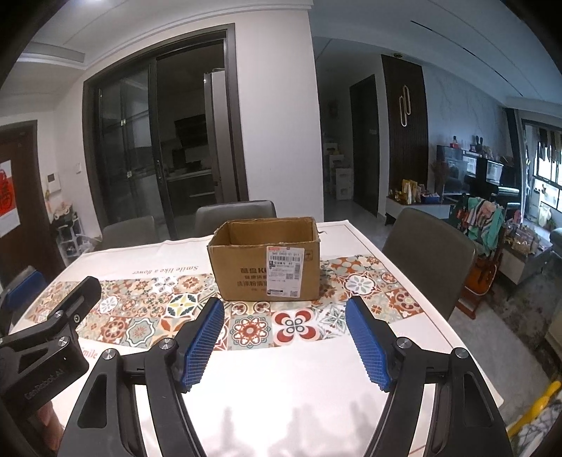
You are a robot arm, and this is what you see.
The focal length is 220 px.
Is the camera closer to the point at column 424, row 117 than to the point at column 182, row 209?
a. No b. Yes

b. Yes

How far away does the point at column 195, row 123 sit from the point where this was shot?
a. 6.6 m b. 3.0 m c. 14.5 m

b. 3.0 m

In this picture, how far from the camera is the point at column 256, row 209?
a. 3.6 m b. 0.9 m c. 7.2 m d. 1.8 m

b. 0.9 m

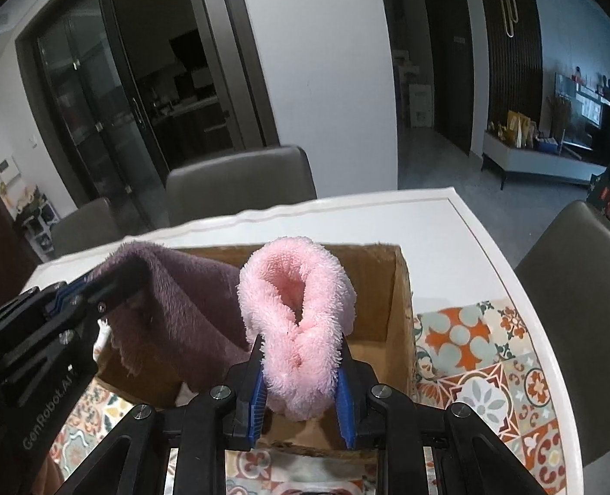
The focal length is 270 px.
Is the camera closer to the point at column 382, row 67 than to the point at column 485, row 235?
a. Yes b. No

b. No

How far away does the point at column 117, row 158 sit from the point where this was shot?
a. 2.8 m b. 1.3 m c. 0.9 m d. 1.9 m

b. 1.3 m

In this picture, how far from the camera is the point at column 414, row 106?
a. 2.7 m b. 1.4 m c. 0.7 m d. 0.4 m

a. 2.7 m

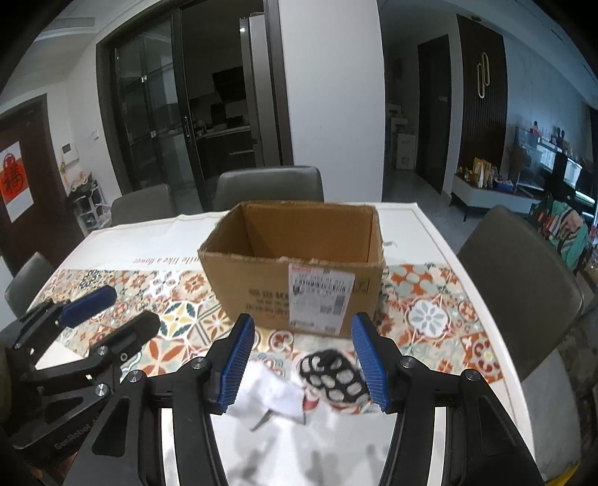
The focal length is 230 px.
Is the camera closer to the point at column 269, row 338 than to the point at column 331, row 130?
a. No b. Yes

b. Yes

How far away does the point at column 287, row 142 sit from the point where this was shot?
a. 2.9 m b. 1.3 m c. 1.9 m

b. 1.3 m

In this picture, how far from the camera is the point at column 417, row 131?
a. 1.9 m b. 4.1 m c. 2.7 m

c. 2.7 m

